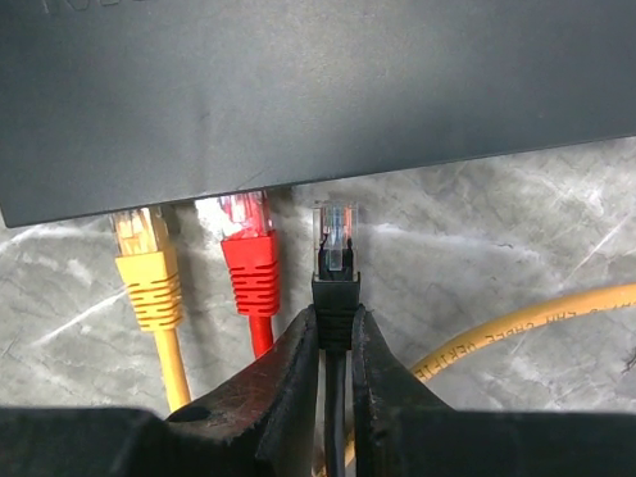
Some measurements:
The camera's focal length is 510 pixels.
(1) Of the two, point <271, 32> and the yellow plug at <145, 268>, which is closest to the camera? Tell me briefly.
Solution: Going with point <271, 32>.
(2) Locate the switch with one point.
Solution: <318, 69>
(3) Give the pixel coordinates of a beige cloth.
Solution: I can't tell, because I don't see any beige cloth.
